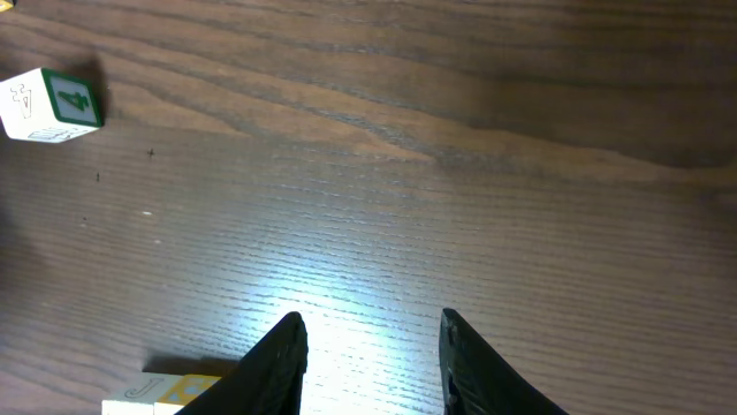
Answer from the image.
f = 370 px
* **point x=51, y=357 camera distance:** 0.234 meters
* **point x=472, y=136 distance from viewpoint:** 0.194 meters
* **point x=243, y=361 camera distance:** 0.068 meters
